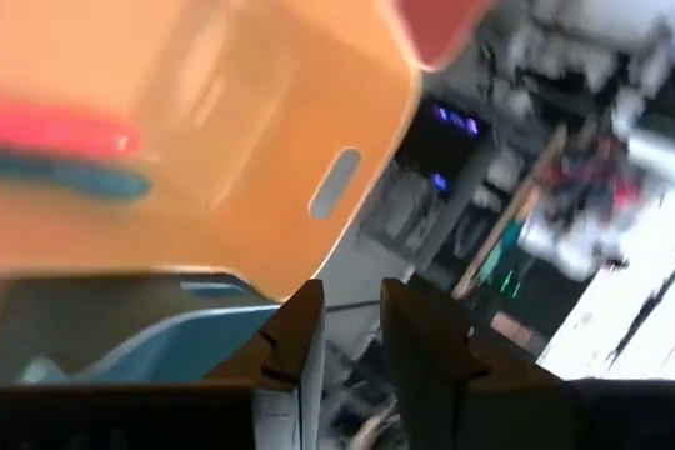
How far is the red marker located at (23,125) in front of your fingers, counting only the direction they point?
5.2 cm or so.

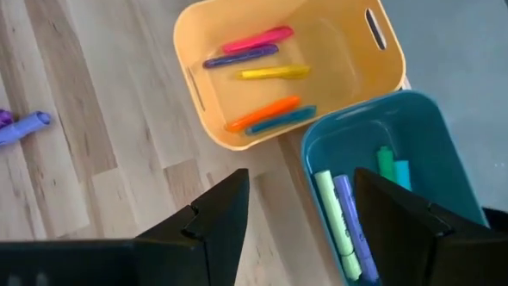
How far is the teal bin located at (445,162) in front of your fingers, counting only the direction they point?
15.6 cm or so.

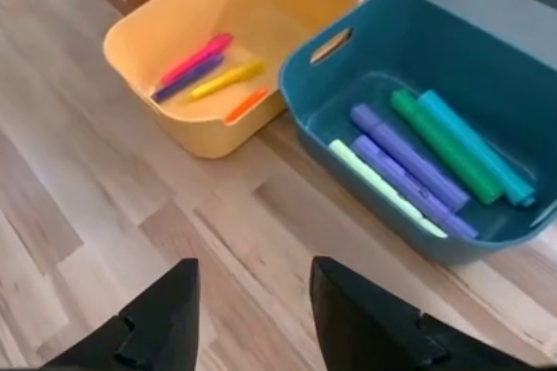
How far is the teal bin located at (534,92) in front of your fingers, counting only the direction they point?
22.5 cm or so.

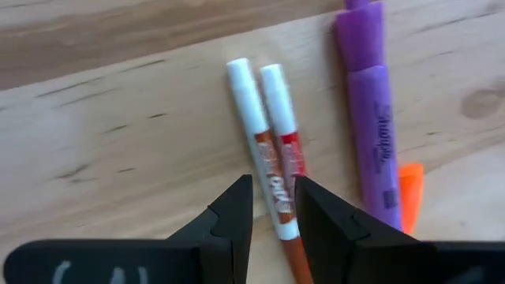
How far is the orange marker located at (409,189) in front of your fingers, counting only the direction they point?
3.4 cm or so.

